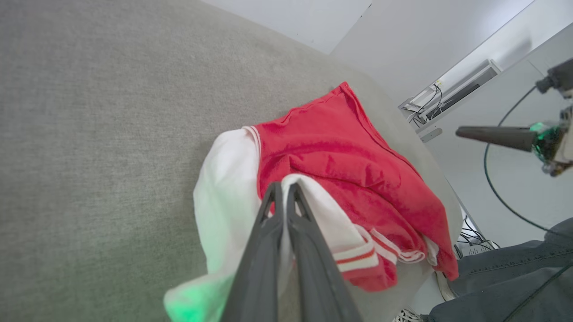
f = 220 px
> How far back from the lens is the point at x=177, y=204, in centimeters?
14.6
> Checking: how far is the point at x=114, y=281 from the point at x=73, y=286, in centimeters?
1.8
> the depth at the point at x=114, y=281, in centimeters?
11.4
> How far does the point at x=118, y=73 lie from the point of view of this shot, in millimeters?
166
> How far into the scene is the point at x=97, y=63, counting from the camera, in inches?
6.3
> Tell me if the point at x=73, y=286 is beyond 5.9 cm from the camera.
Yes.
